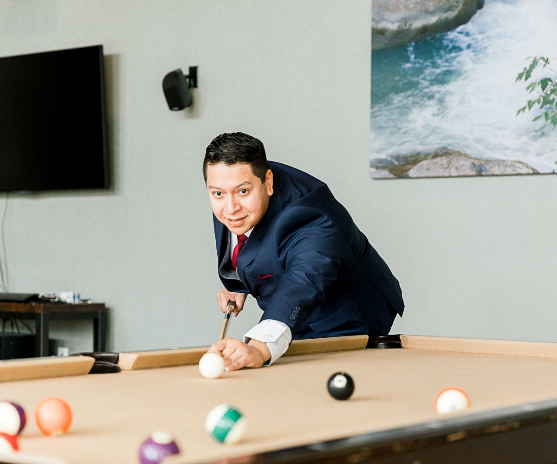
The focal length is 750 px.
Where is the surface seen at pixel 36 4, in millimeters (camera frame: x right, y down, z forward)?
(-1638, -1540, 5113)

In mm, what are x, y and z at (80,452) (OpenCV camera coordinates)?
(-255, 285, 975)

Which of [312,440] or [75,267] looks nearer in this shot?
[312,440]

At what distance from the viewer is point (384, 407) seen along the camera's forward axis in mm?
1317

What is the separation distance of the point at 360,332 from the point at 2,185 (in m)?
3.44

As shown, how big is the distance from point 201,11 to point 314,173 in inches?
48.7

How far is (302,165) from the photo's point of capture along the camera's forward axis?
13.3 feet

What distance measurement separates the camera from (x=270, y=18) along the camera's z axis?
4.16 meters

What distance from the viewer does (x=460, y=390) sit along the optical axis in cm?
128

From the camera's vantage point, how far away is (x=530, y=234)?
11.0ft

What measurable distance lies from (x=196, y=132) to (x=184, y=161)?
0.61 ft

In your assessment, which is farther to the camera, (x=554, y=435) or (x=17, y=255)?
(x=17, y=255)

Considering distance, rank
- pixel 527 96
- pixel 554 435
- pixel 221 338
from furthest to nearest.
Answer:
1. pixel 527 96
2. pixel 221 338
3. pixel 554 435

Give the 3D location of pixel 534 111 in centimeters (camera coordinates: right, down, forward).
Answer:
(112, -53, 329)

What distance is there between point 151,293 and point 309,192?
7.91 ft

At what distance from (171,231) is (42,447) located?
138 inches

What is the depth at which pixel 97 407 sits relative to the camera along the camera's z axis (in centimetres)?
132

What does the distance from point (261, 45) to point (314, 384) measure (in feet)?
9.62

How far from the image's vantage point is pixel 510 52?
3.36 m

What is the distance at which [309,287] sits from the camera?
2.09m

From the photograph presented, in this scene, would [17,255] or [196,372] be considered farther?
[17,255]

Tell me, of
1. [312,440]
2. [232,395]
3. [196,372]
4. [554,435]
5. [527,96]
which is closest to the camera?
[312,440]

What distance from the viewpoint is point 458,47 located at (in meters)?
3.49
